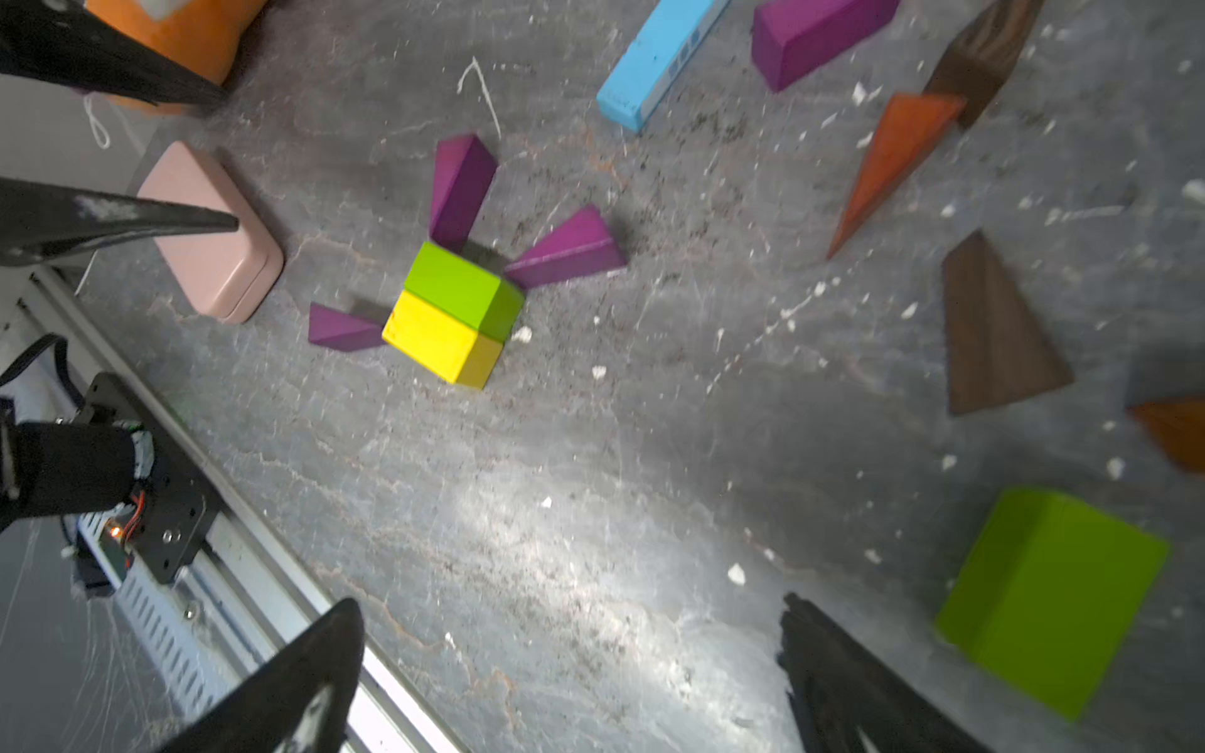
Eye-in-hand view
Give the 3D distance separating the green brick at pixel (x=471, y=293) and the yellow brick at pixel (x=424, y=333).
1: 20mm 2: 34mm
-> 2
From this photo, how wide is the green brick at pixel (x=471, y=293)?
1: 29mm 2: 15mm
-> 1
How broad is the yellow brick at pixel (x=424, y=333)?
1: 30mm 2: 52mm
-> 1
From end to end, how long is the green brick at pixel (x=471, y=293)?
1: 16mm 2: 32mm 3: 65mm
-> 3
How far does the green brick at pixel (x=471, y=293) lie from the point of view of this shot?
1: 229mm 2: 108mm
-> 1
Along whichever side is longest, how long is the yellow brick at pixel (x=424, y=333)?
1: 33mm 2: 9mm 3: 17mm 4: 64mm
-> 4
